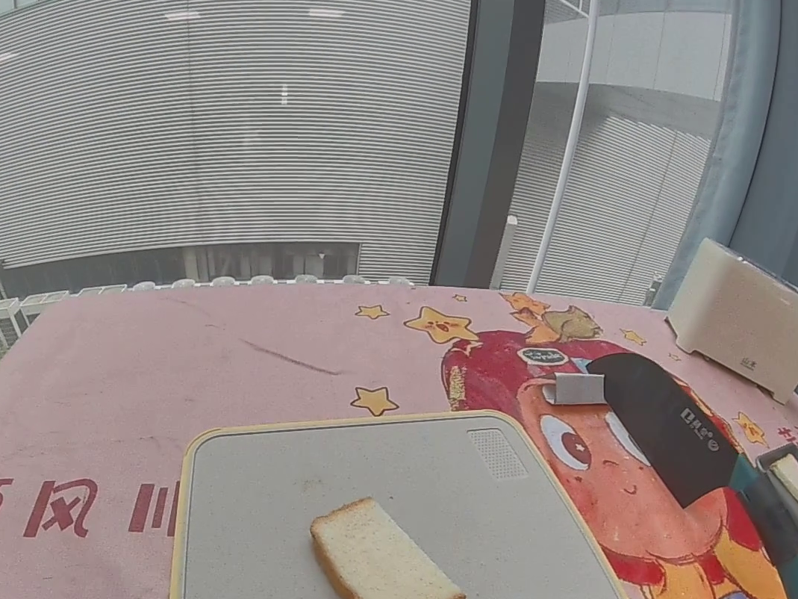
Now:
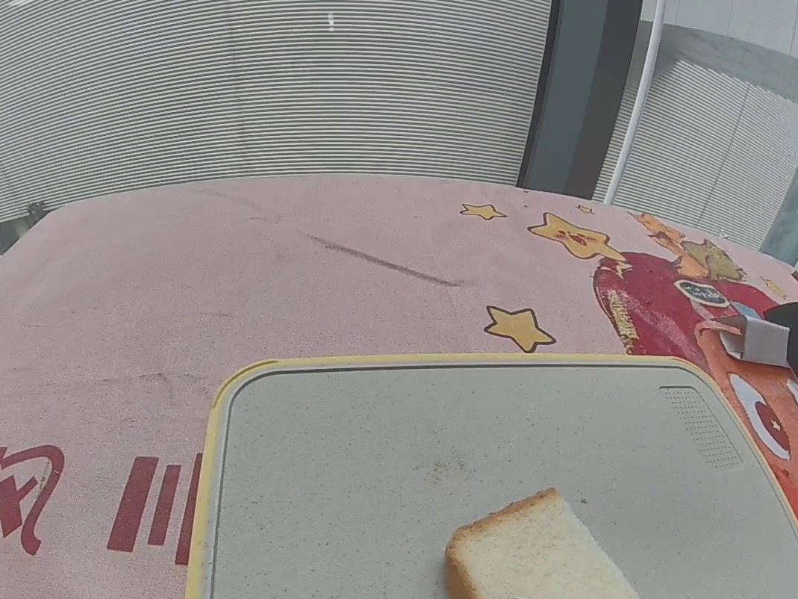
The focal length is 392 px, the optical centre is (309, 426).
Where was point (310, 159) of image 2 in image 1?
[256, 251]
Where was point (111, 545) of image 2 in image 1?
[130, 529]
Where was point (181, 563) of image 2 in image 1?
[170, 535]
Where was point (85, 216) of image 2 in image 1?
[79, 314]
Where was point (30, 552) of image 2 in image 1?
[81, 536]
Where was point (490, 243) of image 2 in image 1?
[371, 338]
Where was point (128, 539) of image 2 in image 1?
[140, 526]
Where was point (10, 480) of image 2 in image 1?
[61, 499]
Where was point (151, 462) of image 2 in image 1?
[151, 486]
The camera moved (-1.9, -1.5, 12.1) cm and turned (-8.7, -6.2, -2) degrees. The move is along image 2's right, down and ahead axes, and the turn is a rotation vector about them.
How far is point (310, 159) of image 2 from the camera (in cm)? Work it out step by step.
Same point in image 1: (256, 251)
Lens distortion: too large to triangulate
Estimated depth: about 64.8 cm
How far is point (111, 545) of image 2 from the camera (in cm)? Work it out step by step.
Same point in image 1: (130, 529)
Lens distortion: too large to triangulate
Estimated depth: about 11.9 cm
